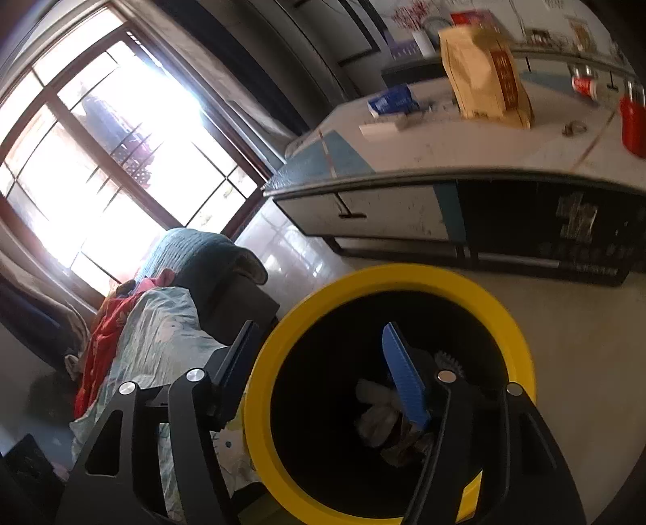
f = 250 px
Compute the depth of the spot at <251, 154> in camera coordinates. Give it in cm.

approximately 187.8 centimetres

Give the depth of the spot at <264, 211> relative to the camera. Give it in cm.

approximately 189.7 centimetres

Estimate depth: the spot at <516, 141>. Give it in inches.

approximately 13.8 inches

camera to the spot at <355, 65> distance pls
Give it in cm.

approximately 163.2 centimetres

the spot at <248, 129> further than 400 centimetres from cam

no

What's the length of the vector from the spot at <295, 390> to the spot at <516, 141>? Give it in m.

approximately 0.603 metres

